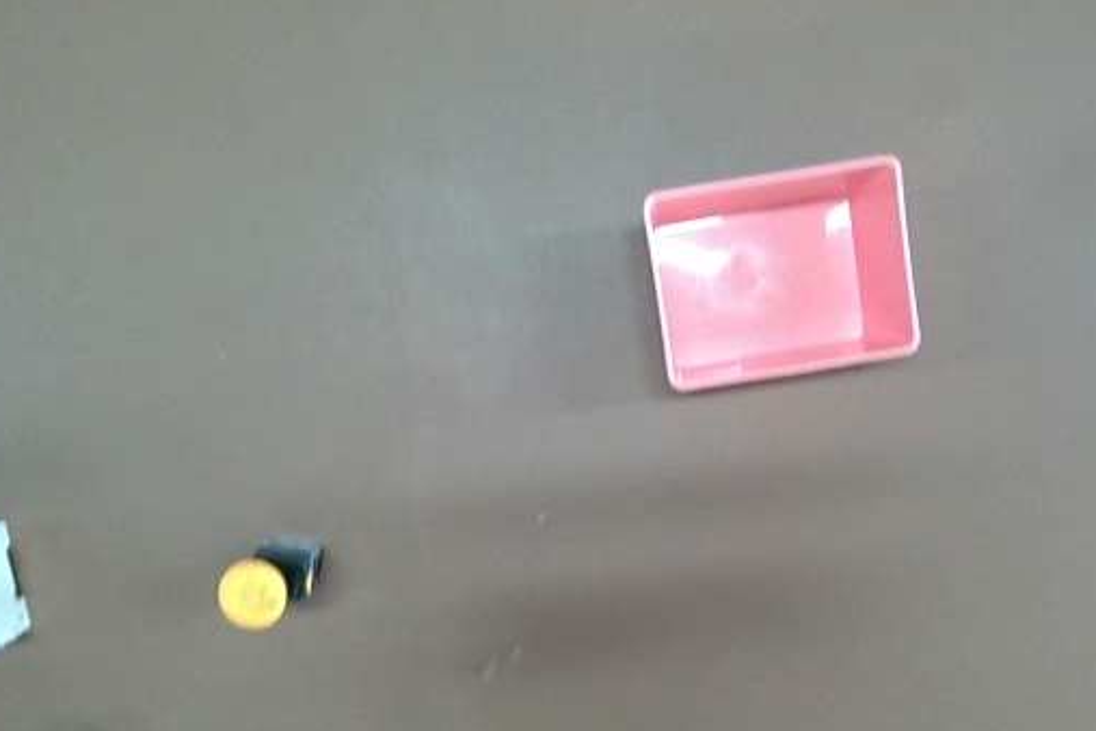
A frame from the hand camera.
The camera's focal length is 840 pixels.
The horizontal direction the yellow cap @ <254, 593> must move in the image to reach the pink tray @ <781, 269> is right.
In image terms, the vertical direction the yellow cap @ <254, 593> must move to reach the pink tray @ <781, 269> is up.
